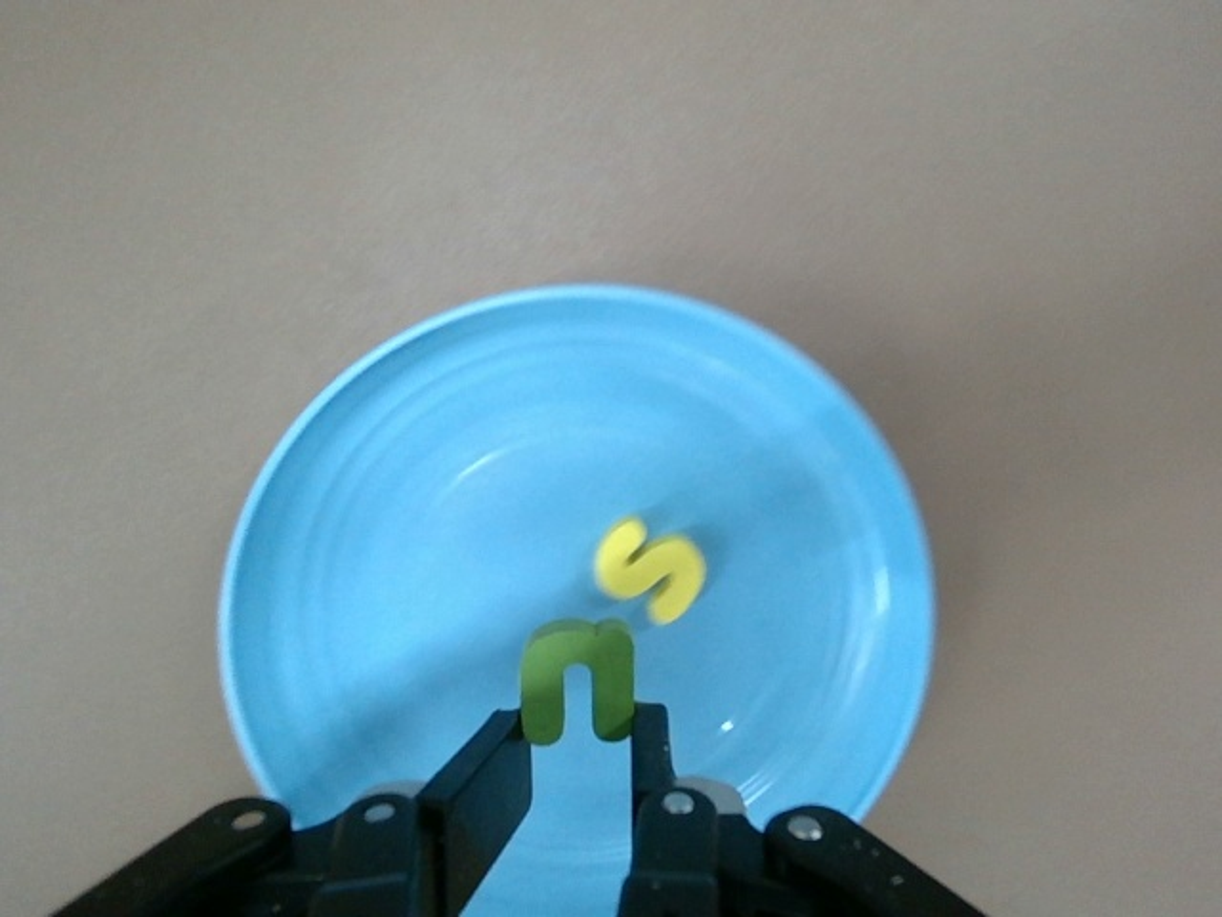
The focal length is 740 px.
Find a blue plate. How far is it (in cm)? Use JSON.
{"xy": [430, 511], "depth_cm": 21.4}
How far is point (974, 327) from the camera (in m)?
0.225
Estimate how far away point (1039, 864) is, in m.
0.256
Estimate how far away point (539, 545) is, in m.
0.217
